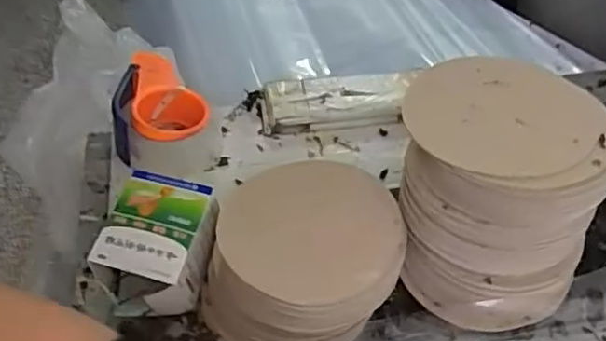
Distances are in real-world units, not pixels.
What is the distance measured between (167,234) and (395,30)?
57.5cm

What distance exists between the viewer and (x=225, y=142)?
72.5cm

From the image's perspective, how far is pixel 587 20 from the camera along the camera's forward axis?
3.579 feet

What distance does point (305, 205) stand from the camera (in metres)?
0.582

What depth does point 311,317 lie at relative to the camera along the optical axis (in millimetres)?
523

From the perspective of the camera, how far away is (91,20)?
102.1 centimetres

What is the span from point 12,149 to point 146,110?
44.6cm

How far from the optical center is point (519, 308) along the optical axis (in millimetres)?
559

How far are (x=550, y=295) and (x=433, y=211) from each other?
140 mm

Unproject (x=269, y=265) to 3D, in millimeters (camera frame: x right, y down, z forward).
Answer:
(-27, 78, 541)

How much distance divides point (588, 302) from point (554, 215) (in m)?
0.143

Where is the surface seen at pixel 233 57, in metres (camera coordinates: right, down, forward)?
(-0.131, -0.214, 1.255)

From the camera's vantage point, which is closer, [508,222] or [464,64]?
[508,222]

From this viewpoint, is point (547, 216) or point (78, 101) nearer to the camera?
point (547, 216)

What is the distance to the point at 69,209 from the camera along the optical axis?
0.942 m

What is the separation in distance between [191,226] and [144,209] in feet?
0.146

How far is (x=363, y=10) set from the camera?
1.070m

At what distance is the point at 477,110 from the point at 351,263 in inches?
6.52

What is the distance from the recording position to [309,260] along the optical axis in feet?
1.771

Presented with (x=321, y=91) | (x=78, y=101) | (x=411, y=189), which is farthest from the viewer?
(x=78, y=101)

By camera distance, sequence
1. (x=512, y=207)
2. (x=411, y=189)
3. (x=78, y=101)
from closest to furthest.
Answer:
(x=512, y=207)
(x=411, y=189)
(x=78, y=101)

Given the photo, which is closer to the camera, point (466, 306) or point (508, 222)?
point (508, 222)

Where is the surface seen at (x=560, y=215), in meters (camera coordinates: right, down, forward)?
(0.195, 0.034, 0.488)
